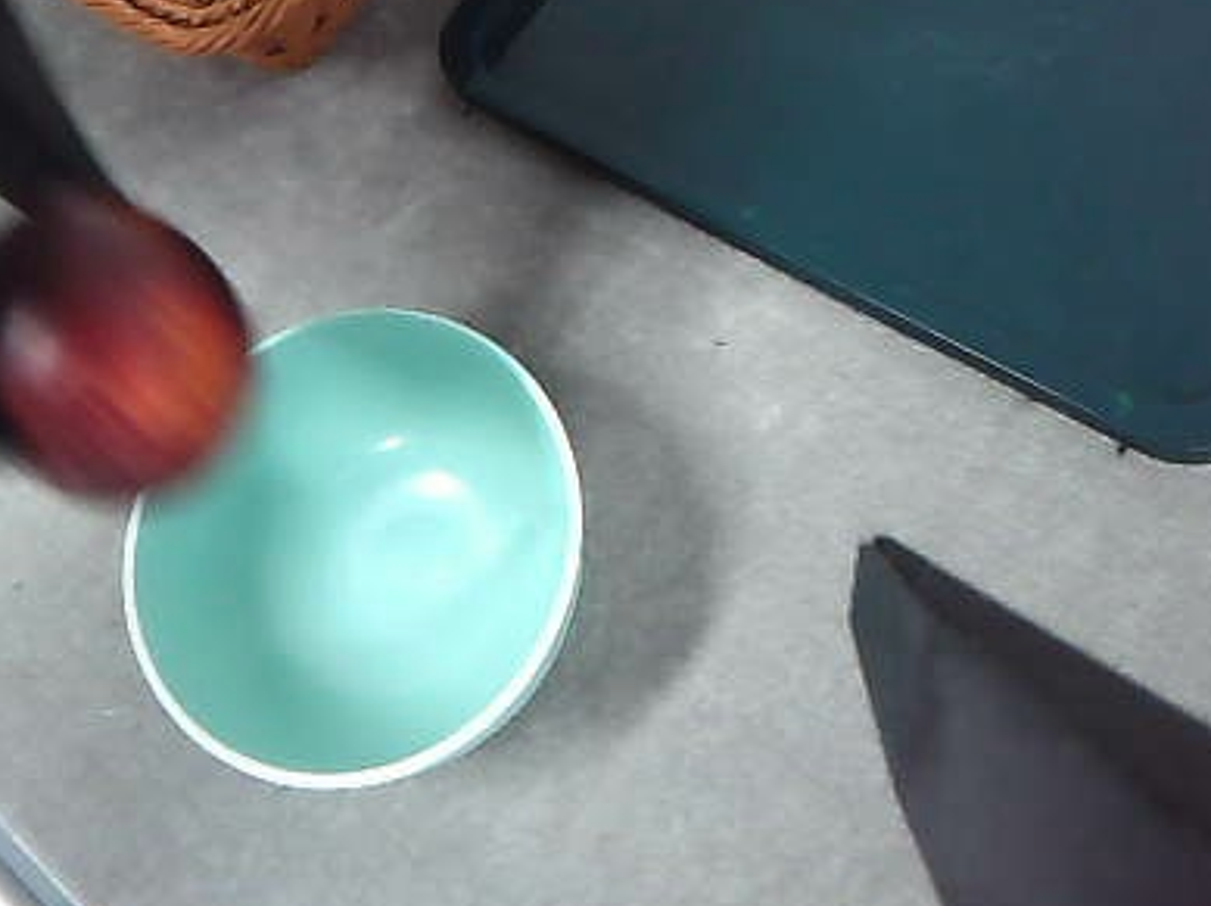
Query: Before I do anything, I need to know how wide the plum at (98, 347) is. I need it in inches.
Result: About 2.1 inches.
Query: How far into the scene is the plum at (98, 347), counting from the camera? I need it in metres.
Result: About 0.229 metres.
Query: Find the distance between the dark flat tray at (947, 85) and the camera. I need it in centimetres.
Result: About 40.8 centimetres.
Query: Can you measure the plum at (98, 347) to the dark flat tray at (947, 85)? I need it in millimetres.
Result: About 281 millimetres.
